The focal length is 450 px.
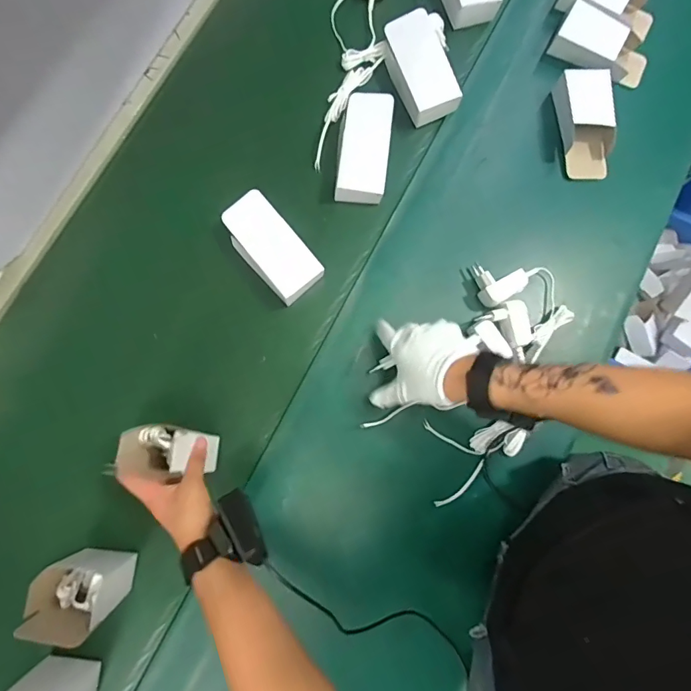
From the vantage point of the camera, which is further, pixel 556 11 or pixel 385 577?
pixel 556 11

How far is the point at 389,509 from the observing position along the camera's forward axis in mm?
588

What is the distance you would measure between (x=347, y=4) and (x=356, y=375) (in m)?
0.57

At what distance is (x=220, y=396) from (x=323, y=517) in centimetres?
20.0

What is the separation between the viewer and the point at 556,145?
2.119ft

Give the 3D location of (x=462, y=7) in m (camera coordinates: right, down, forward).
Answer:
(0.171, -0.491, 0.616)

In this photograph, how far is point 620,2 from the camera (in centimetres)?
63.6

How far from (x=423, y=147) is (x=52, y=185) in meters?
0.52

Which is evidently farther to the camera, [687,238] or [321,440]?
[687,238]

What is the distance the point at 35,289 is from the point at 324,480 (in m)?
0.50

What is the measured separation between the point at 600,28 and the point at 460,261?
0.42 m

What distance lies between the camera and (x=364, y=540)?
0.58m

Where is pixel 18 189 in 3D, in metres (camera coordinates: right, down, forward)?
(-0.418, -0.200, 0.544)

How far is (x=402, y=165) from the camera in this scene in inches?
24.65

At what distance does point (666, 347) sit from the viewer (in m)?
1.09

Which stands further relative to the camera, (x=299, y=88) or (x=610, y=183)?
(x=299, y=88)

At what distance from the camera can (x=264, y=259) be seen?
57.4 cm

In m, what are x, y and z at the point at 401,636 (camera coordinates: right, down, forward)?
(0.063, 0.330, 0.551)

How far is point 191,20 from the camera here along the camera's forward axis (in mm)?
652

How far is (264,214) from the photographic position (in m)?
0.58

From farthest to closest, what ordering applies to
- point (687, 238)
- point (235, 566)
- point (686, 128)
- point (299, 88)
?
point (687, 238), point (299, 88), point (686, 128), point (235, 566)

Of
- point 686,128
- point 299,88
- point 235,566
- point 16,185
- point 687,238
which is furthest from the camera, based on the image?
point 687,238

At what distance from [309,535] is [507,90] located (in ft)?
2.26
